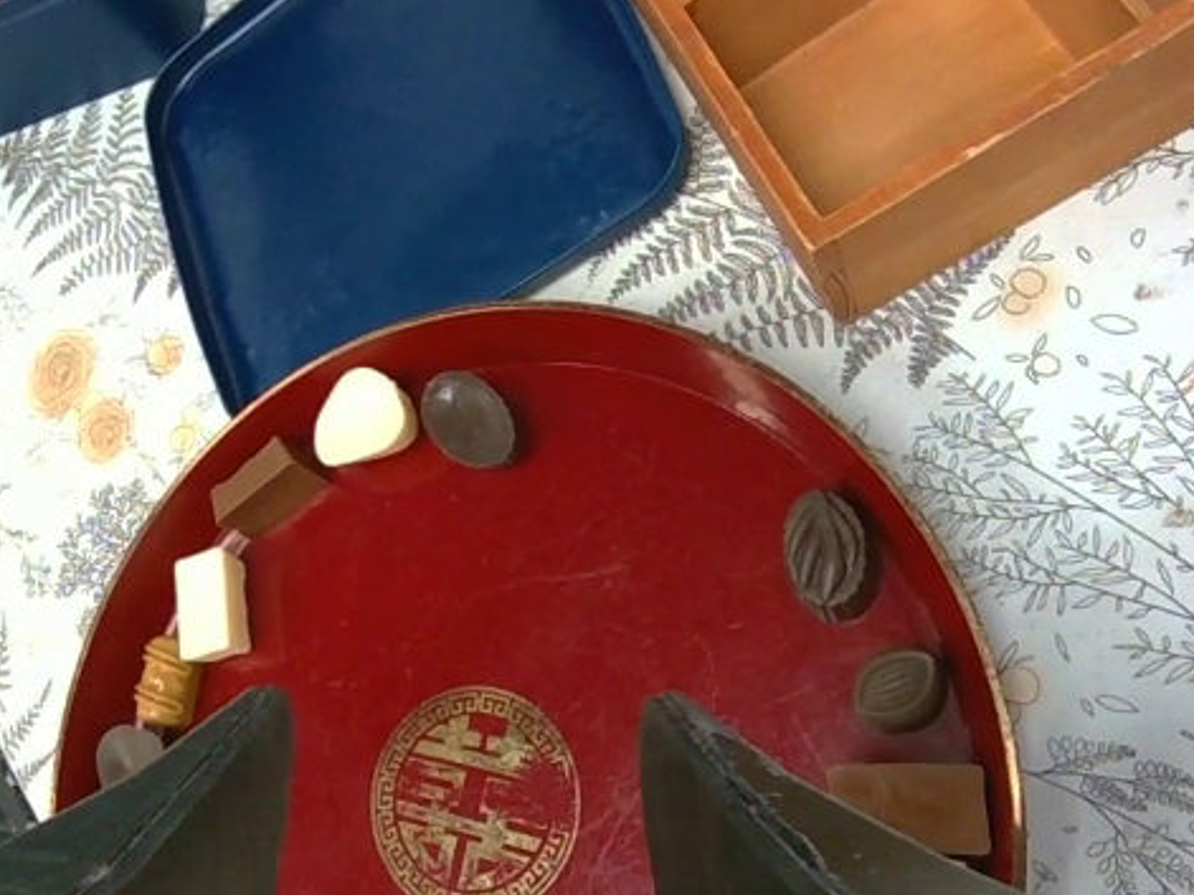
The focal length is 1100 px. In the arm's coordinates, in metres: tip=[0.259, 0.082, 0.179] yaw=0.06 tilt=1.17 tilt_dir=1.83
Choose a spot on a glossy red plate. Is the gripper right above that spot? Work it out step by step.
Glossy red plate: pixel (485, 607)
Going straight down, the gripper lands at: (745, 789)
Error right in the image ≈ -0.077 m
Error up in the image ≈ 0.059 m
Image right, in the arm's axes = (cos(yaw), sin(yaw)) = (cos(0.06), sin(0.06)) = (0.998, 0.060)
Image up, in the arm's axes = (-sin(yaw), cos(yaw)) = (-0.060, 0.998)
Move = error right × image right + error up × image up = -0.077 × (0.998, 0.060) + 0.059 × (-0.060, 0.998) = (-0.080, 0.054) m
Target = tip + move = (0.259, 0.082) + (-0.080, 0.054) = (0.179, 0.136) m
Length of the move = √((-0.080)² + 0.054²) = 0.097 m
Lined up (within 0.02 m)? 0.097 ≥ 0.02, so no
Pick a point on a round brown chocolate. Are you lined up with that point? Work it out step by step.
Round brown chocolate: pixel (470, 424)
Going straight down, the gripper lands at: (745, 789)
Error right in the image ≈ -0.070 m
Error up in the image ≈ 0.111 m
Image right, in the arm's axes = (cos(yaw), sin(yaw)) = (cos(0.06), sin(0.06)) = (0.998, 0.060)
Image up, in the arm's axes = (-sin(yaw), cos(yaw)) = (-0.060, 0.998)
Move = error right × image right + error up × image up = -0.070 × (0.998, 0.060) + 0.111 × (-0.060, 0.998) = (-0.077, 0.107) m
Target = tip + move = (0.259, 0.082) + (-0.077, 0.107) = (0.182, 0.189) m
Length of the move = √((-0.077)² + 0.107²) = 0.132 m
Lined up (within 0.02 m)? 0.132 ≥ 0.02, so no
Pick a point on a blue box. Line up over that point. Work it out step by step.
Blue box: pixel (82, 36)
Going straight down, the gripper lands at: (745, 789)
Error right in the image ≈ -0.238 m
Error up in the image ≈ 0.309 m
Image right, in the arm's axes = (cos(yaw), sin(yaw)) = (cos(0.06), sin(0.06)) = (0.998, 0.060)
Image up, in the arm's axes = (-sin(yaw), cos(yaw)) = (-0.060, 0.998)
Move = error right × image right + error up × image up = -0.238 × (0.998, 0.060) + 0.309 × (-0.060, 0.998) = (-0.256, 0.294) m
Target = tip + move = (0.259, 0.082) + (-0.256, 0.294) = (0.003, 0.376) m
Length of the move = √((-0.256)² + 0.294²) = 0.390 m
Already lined up (within 0.02 m)? 0.390 ≥ 0.02, so no
